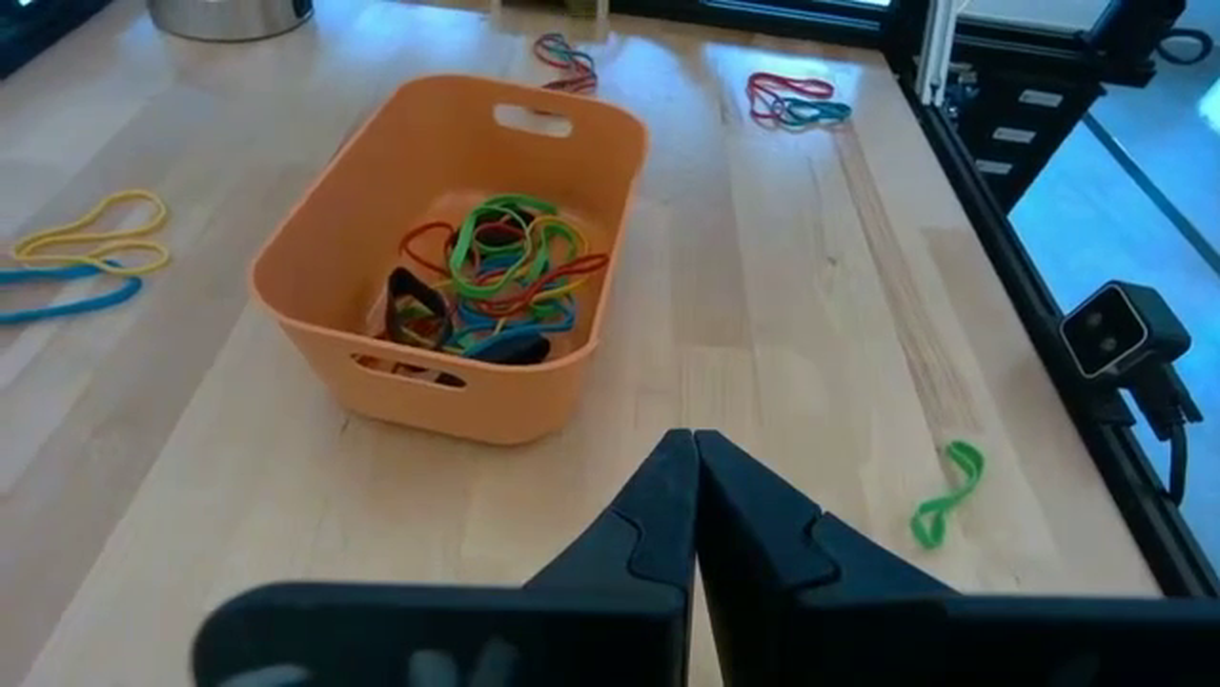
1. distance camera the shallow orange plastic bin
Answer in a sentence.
I'd say 37.4cm.
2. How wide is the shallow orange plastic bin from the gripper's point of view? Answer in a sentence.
It measures about 16.4cm.
